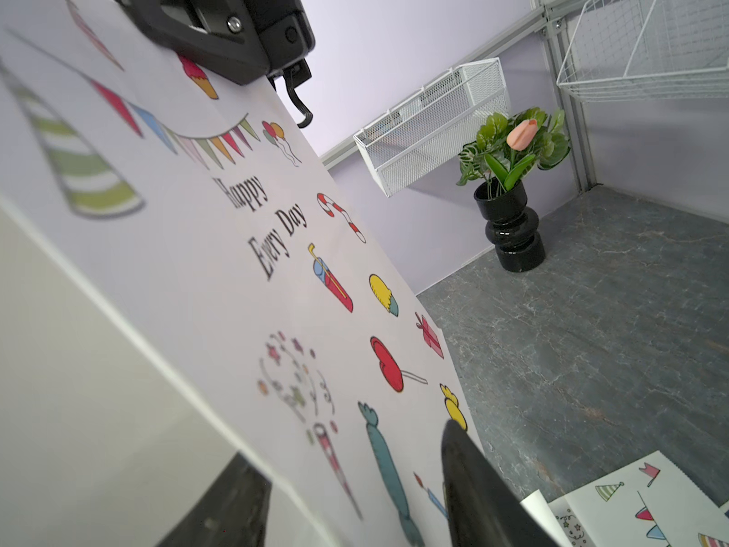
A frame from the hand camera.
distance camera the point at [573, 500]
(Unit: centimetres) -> 36.6 centimetres
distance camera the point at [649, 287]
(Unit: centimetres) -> 50.5 centimetres
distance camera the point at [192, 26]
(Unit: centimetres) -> 14.9 centimetres
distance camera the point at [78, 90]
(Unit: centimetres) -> 6.5 centimetres
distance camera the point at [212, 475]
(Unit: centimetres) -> 31.3 centimetres
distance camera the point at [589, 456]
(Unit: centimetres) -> 39.2 centimetres
